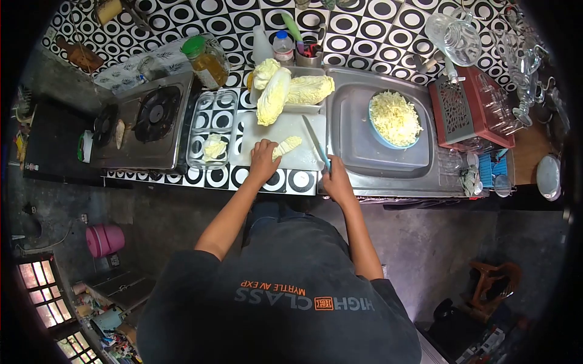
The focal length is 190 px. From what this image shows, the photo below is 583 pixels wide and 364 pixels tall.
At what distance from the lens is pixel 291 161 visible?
0.622m

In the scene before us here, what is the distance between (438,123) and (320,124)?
532mm

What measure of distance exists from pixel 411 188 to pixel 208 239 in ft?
2.272

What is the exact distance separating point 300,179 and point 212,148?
0.322 metres

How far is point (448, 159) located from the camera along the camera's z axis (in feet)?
2.031

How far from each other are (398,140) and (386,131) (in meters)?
0.049

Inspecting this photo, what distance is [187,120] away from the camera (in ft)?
1.996

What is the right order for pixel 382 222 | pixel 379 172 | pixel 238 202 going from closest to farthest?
1. pixel 238 202
2. pixel 379 172
3. pixel 382 222

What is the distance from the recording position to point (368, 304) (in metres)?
0.206

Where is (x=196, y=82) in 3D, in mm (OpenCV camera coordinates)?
(-405, -406, 656)

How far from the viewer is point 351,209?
45.1cm

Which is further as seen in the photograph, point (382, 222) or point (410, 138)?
point (382, 222)

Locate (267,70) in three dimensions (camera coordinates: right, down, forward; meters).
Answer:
(-0.070, -0.320, 0.496)

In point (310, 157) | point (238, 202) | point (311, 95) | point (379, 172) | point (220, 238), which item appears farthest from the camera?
point (379, 172)

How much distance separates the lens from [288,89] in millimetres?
525

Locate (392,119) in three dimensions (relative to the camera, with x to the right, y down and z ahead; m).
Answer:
(0.305, -0.169, 0.480)

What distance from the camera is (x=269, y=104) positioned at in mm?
496

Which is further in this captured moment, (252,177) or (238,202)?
(252,177)

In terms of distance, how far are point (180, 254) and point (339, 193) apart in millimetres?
399

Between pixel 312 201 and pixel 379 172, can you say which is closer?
pixel 379 172

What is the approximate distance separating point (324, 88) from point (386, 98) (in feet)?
0.670

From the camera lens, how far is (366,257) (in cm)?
39.9

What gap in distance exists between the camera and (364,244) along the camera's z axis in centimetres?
41.9
